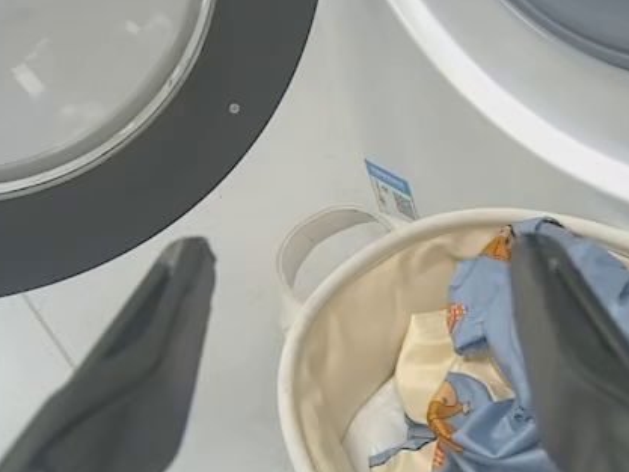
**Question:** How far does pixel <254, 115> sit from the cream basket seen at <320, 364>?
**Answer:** 0.181 meters

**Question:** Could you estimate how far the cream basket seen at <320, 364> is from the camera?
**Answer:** 0.503 meters

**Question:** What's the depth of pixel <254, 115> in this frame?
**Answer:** 0.538 meters

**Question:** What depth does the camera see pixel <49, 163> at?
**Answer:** 0.492 meters

